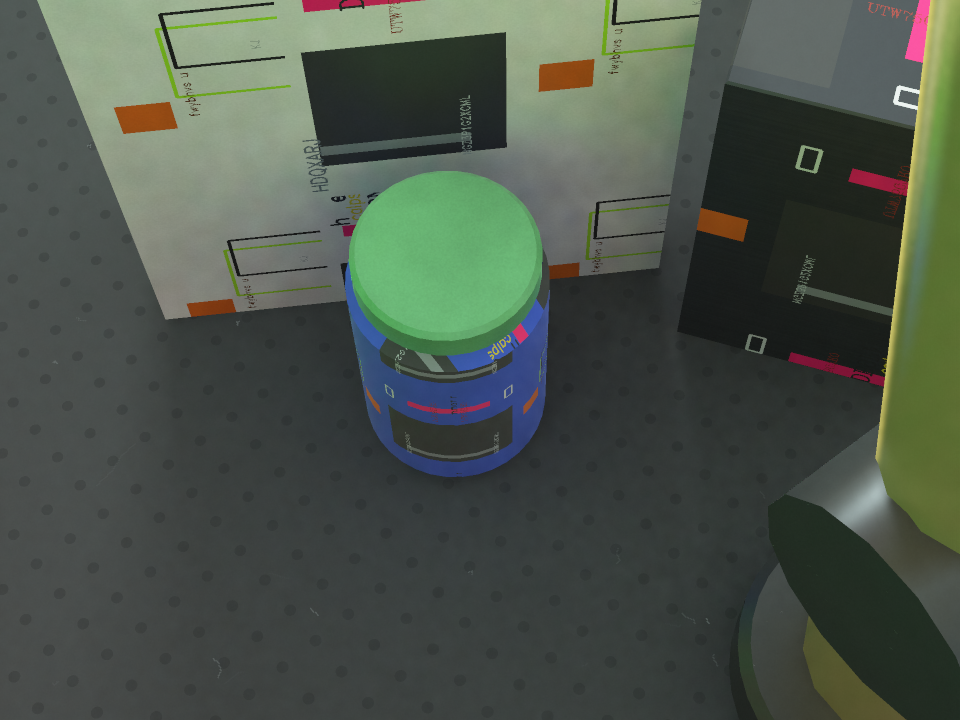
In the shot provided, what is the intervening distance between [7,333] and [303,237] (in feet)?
0.449

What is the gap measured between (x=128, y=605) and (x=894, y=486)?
318 millimetres

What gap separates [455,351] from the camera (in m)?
0.570

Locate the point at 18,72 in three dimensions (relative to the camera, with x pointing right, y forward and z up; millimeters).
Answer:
(-200, 753, 124)

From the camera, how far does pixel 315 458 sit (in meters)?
0.674

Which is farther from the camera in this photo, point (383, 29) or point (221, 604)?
point (221, 604)

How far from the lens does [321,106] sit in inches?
22.69

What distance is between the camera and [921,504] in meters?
0.437

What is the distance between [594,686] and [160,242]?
8.99 inches

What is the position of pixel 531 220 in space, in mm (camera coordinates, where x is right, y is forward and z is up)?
(17, 579, 46)

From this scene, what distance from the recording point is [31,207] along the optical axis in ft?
2.376

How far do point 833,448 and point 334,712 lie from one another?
21.5 cm

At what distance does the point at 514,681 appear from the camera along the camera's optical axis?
635 millimetres

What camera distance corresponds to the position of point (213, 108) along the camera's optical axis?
0.571m

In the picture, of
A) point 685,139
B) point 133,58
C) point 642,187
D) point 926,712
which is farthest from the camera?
point 685,139

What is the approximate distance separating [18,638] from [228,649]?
7.8cm

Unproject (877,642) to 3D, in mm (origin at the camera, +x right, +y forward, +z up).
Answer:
(110, 481, -78)

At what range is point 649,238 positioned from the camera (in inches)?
26.88

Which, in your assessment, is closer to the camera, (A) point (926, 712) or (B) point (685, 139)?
(A) point (926, 712)

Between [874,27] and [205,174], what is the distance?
0.758ft

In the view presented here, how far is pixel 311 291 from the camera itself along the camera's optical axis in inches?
27.24

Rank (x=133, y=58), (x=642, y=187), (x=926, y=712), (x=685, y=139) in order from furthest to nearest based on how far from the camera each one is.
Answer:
(x=685, y=139) → (x=642, y=187) → (x=133, y=58) → (x=926, y=712)

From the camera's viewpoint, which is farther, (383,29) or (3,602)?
(3,602)
